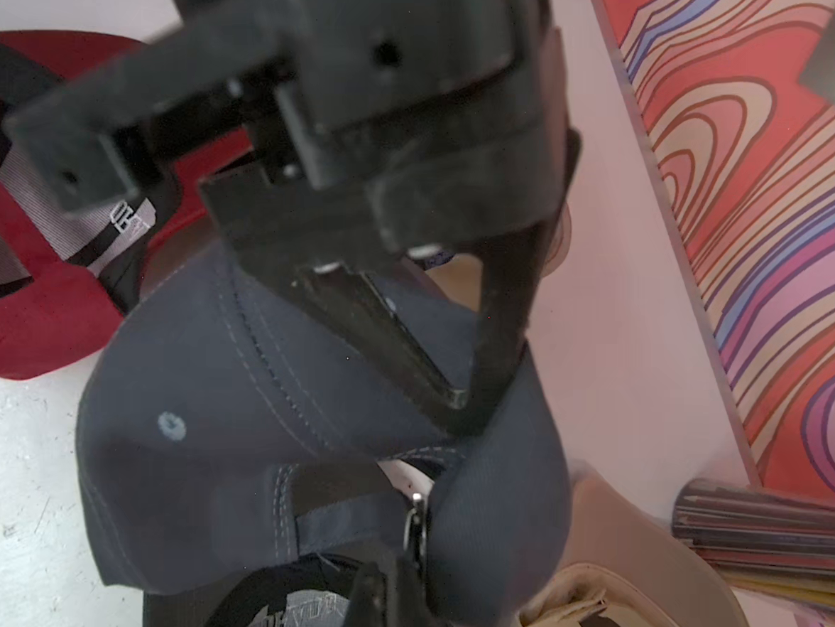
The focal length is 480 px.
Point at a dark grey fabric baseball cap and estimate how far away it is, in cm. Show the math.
Position in the image: (231, 402)
Edge pixels: (80, 406), (563, 457)
Apparent size = sqrt((563 - 80)^2 + (457 - 406)^2) = 486 px
Physical size: about 14.0 cm
Depth = focal length * physical size / apparent size = 480 * 14.0 / 486 = 13.8 cm
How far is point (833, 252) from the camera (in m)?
0.42
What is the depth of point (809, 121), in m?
0.41
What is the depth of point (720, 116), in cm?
46.8
